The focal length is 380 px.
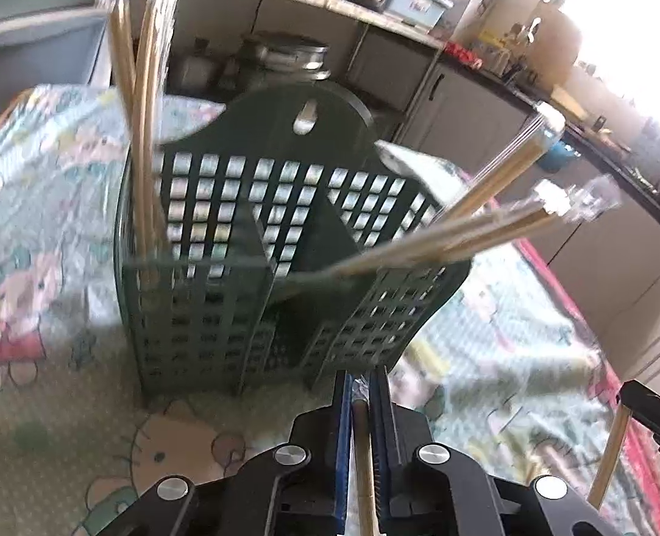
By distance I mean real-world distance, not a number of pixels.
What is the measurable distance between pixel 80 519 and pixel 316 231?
206 mm

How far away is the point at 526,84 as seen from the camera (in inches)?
58.07

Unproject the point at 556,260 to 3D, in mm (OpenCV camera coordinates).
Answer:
(915, -42, 1330)

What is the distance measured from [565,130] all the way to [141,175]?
4.676ft

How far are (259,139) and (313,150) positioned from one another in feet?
0.101

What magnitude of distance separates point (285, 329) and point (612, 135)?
6.369 feet

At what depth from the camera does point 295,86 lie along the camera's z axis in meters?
0.170

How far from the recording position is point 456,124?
138.3 centimetres

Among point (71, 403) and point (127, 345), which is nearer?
point (71, 403)

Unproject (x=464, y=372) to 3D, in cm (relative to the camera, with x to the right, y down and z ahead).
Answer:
(10.6, 8.2, 27.5)

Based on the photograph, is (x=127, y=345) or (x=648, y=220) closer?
(x=127, y=345)

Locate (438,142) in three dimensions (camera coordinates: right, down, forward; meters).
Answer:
(0.440, -0.527, 1.455)

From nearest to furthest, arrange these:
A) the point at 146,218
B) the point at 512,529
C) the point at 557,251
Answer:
the point at 512,529
the point at 146,218
the point at 557,251

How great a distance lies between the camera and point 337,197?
22.5 centimetres

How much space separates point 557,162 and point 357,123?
4.196 ft

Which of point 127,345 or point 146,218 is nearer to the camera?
point 146,218

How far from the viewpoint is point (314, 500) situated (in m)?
0.063

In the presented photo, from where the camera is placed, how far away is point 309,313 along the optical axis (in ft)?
0.615

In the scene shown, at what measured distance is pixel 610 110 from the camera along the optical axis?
1.351 metres

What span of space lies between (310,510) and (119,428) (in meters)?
0.157

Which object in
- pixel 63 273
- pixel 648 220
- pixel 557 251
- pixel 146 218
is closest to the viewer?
pixel 146 218

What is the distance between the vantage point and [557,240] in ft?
4.269

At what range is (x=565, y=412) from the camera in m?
0.294
